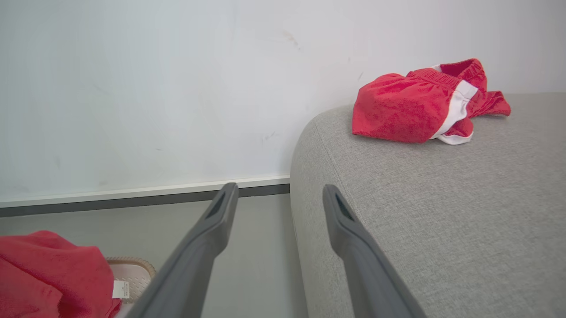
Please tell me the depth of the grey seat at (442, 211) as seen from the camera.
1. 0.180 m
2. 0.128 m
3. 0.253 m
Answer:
1
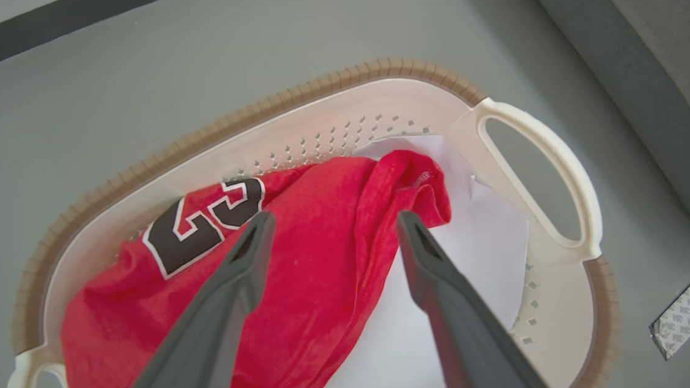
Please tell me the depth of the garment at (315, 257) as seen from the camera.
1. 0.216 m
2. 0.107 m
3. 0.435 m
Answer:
1
